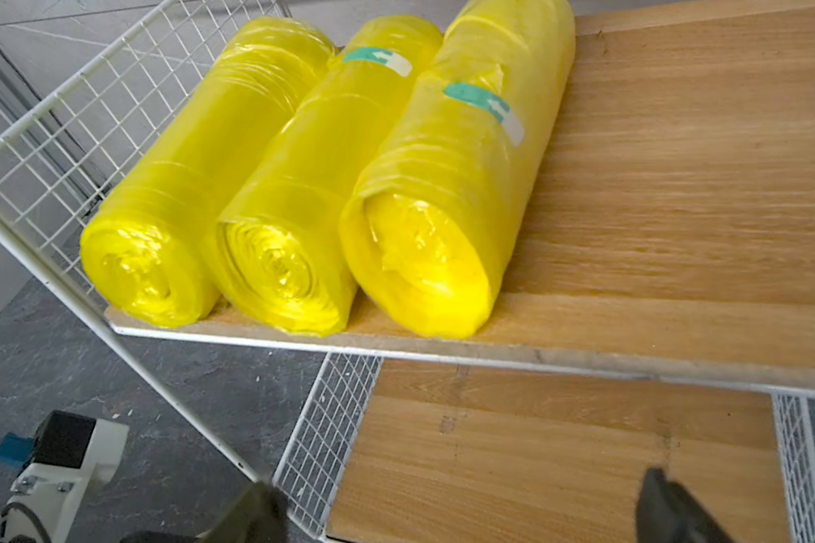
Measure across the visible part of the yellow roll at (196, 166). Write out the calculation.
Real size: about 13.3 cm
Opposite edges: (127, 313), (267, 17)
Size in pixels = sqrt((267 - 127)^2 + (313 - 17)^2) = 327 px
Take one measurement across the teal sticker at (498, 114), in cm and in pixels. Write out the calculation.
Real size: about 2.7 cm
Opposite edges: (455, 83), (524, 134)
Size in pixels = sqrt((524 - 455)^2 + (134 - 83)^2) = 86 px
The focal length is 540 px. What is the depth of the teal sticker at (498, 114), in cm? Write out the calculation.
Distance = focal length * real size / size in pixels = 540 * 2.7 / 86 = 17.0 cm
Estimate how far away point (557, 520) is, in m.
0.346
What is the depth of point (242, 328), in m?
0.198
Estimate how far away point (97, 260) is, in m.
0.182
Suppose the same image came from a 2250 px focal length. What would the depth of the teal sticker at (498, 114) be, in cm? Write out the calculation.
Distance = focal length * real size / size in pixels = 2250 * 2.7 / 86 = 70.6 cm
